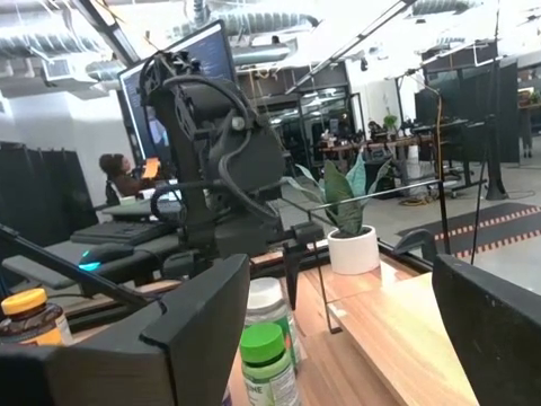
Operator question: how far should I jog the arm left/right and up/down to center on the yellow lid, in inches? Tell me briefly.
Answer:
11.2 inches left and 6.0 inches down.
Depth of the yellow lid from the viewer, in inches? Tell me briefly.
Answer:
Somewhere near 13.9 inches.
